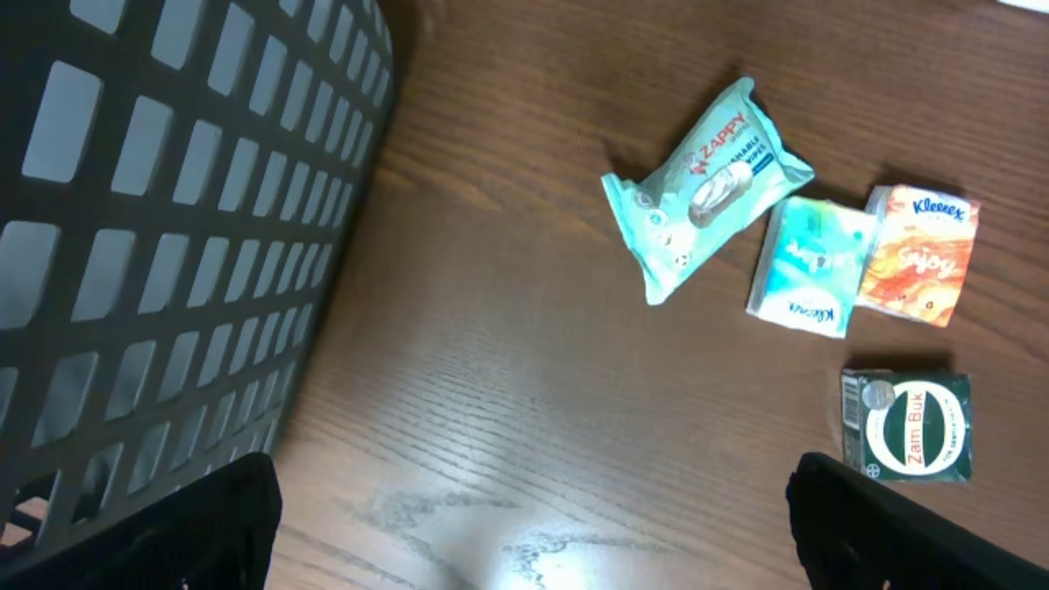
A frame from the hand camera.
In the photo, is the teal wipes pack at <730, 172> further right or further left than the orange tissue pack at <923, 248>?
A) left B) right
A)
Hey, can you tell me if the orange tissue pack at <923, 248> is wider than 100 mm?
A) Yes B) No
B)
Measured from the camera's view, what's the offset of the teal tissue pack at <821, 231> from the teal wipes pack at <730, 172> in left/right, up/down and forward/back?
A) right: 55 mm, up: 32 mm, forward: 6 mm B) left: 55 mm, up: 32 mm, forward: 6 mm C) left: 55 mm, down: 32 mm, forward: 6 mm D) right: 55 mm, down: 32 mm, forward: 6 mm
D)
